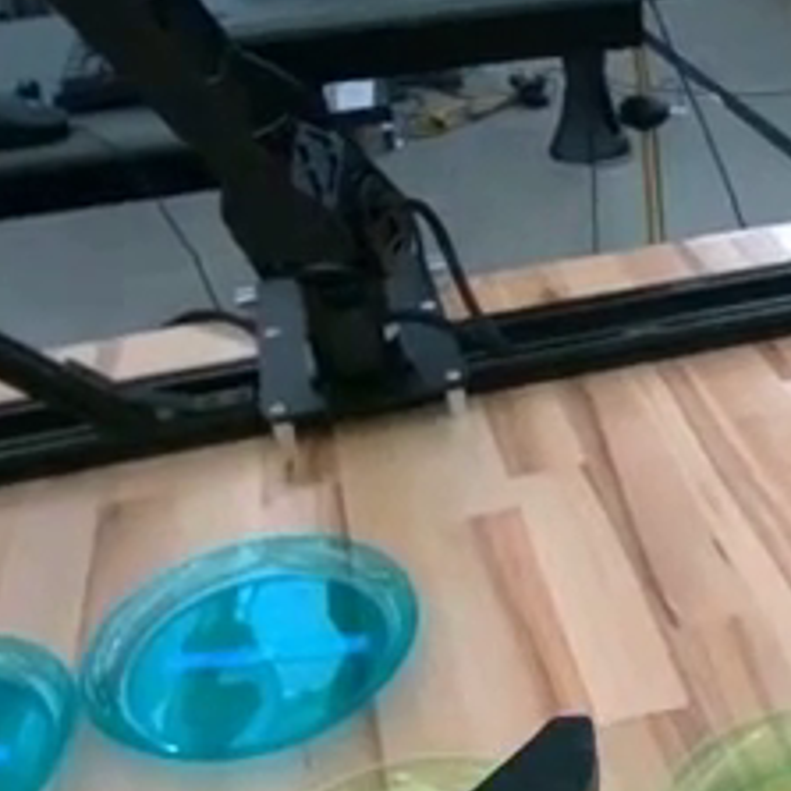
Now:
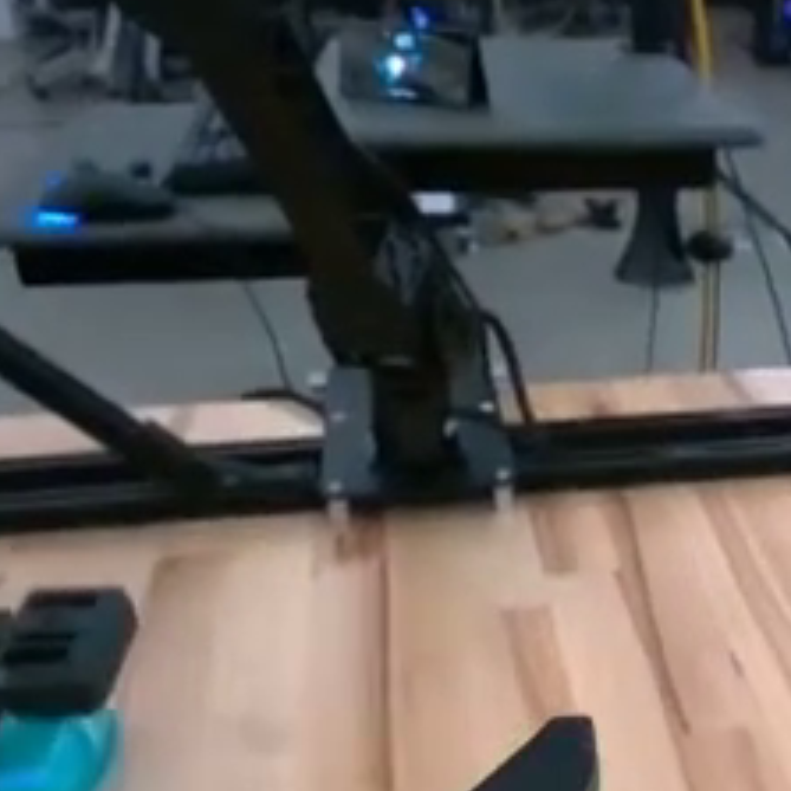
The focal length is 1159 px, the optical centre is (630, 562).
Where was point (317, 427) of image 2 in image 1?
[250, 347]
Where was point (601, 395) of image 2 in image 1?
[549, 279]
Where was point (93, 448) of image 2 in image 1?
[16, 397]
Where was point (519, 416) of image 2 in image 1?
[465, 311]
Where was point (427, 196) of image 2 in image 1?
[341, 88]
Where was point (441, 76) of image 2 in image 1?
out of view
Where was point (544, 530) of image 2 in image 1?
[503, 429]
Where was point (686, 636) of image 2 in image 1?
[664, 525]
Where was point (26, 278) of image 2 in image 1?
out of view
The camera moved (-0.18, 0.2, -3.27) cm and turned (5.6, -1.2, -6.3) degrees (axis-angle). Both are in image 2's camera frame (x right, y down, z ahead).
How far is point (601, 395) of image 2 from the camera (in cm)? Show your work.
In image 1: (549, 279)
Lens distortion: small
With the camera's turn undone = (549, 279) rotated by (-5.6, 1.2, 6.3) degrees = (599, 391)
Parallax in y = 391 - 395 = -4 px, too small to triangulate
Estimated depth ≈ 89.4 cm
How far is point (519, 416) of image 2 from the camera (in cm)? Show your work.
In image 1: (465, 311)
Lens distortion: small
With the camera's turn undone = (465, 311) rotated by (-5.6, 1.2, 6.3) degrees = (514, 413)
Parallax in x = 514 - 519 = -5 px, too small to triangulate
Estimated depth ≈ 84.8 cm
